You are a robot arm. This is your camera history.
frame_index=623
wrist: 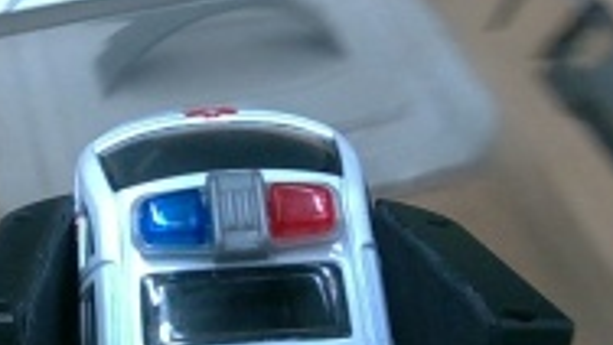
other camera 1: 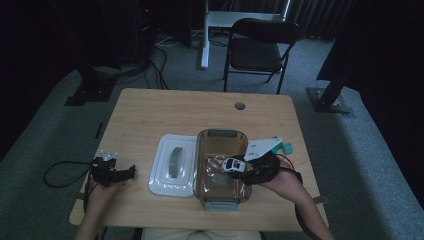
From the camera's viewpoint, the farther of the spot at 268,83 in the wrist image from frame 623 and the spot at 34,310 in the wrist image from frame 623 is the spot at 268,83 in the wrist image from frame 623.
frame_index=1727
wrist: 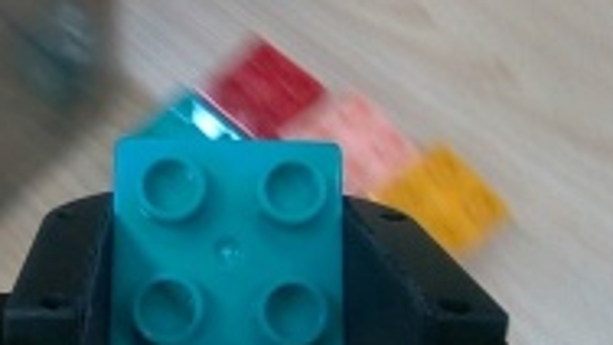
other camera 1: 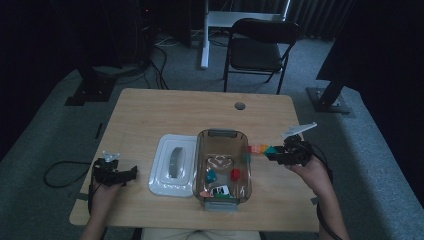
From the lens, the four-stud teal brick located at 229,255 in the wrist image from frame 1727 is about 11 cm away.
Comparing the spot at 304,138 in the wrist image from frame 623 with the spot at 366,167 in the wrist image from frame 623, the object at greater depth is the spot at 366,167 in the wrist image from frame 623.
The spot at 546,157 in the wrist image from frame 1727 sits 27 cm from the camera.
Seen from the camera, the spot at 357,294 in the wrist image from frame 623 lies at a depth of 9 cm.
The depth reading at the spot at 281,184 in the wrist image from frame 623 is 10 cm.
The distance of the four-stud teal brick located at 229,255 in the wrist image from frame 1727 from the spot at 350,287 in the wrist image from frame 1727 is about 2 cm.
